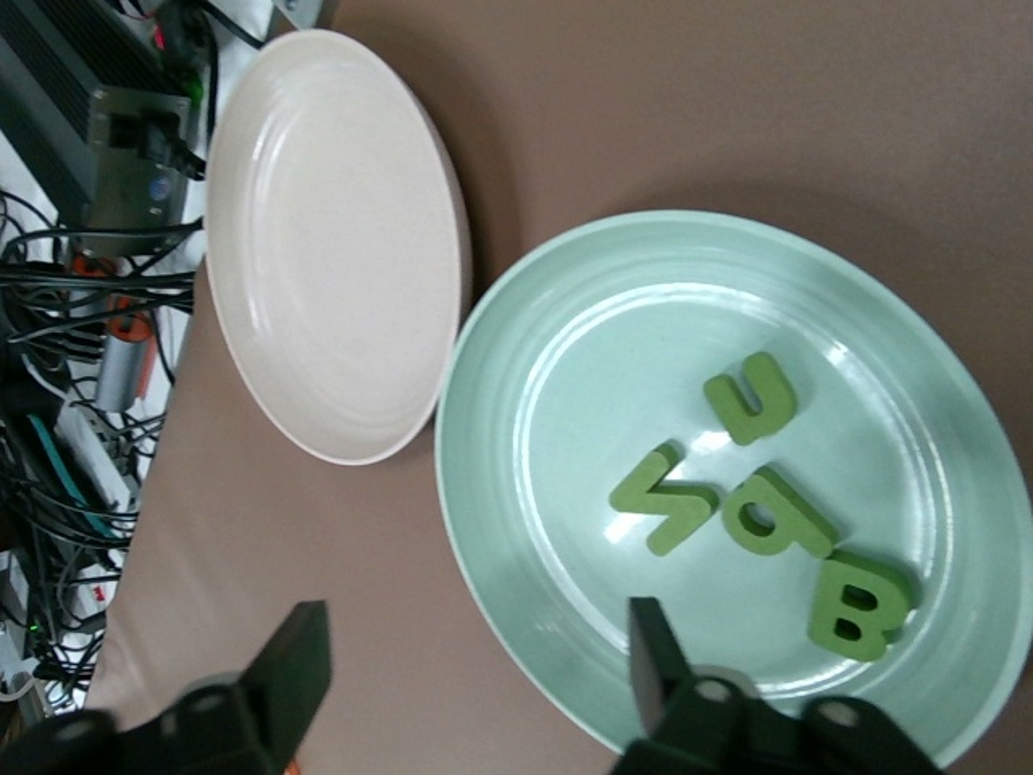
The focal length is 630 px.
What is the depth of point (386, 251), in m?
0.292
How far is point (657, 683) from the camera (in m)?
0.120
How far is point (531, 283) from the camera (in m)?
0.221
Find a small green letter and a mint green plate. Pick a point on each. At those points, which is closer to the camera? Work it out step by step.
Small green letter: at (798, 523), depth ≈ 19.1 cm
Mint green plate: at (589, 351), depth ≈ 23.0 cm
Compare the depths: 19.1 < 23.0
Closer: small green letter
